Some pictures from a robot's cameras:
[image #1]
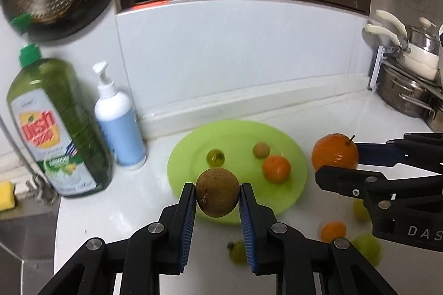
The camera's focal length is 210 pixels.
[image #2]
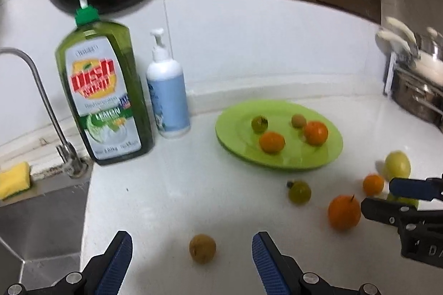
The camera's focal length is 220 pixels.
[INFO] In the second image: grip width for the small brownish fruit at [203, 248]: 2.5 cm
